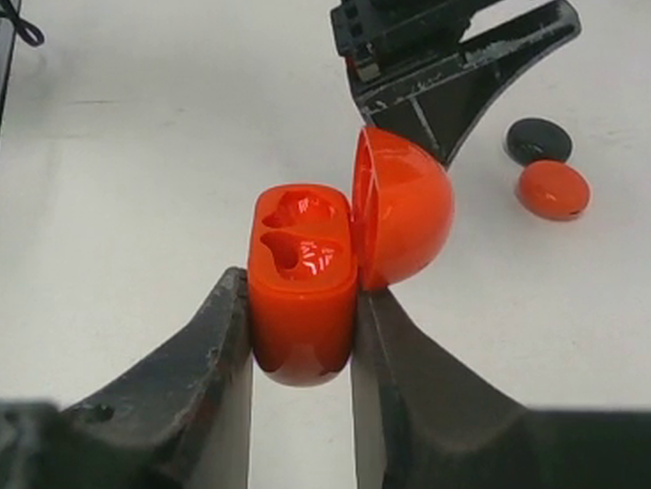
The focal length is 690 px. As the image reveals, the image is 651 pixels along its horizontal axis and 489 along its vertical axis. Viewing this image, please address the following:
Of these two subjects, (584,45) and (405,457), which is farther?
(584,45)

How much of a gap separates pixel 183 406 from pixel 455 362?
38mm

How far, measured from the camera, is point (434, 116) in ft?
1.051

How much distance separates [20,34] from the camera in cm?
50.6

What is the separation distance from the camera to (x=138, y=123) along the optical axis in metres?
0.485

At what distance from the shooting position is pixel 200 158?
46.8cm

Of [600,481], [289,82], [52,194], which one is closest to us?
[600,481]

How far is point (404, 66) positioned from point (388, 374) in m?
0.231

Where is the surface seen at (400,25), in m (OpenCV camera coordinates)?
(0.032, -0.093, 0.288)

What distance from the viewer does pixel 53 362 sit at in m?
0.344

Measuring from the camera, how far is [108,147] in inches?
18.17

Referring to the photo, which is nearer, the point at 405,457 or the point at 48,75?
the point at 405,457

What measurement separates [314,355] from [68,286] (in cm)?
28.7

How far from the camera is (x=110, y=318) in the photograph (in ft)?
1.205

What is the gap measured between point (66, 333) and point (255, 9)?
38.8 centimetres

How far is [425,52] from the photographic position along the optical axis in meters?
0.298

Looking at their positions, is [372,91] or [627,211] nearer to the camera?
[372,91]

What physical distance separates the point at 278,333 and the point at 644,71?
64.4 centimetres

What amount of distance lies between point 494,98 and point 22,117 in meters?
0.330

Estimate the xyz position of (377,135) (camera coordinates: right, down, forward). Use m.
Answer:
(0.010, -0.021, 0.133)

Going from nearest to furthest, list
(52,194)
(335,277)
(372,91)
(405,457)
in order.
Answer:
(405,457)
(335,277)
(372,91)
(52,194)

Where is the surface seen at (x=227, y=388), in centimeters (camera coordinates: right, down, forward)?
(-1.3, 1.9, 9.2)

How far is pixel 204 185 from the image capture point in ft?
1.475
